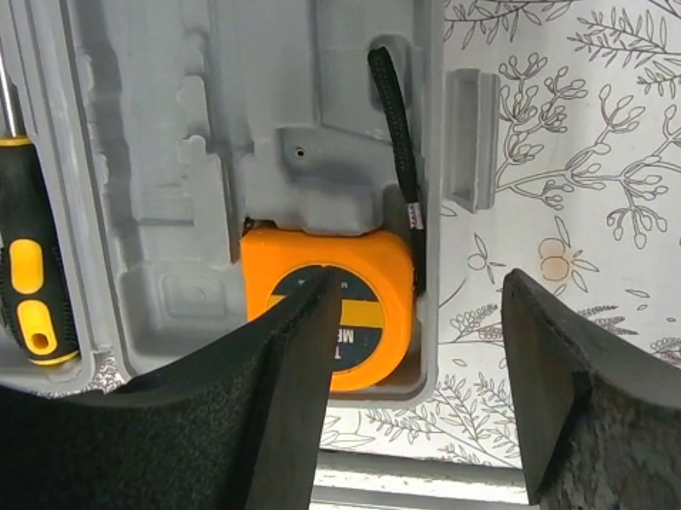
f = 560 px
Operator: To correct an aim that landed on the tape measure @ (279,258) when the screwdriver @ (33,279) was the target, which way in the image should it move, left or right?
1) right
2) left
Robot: 2) left
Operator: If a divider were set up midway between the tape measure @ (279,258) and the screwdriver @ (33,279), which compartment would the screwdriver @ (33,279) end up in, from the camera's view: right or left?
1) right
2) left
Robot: 2) left
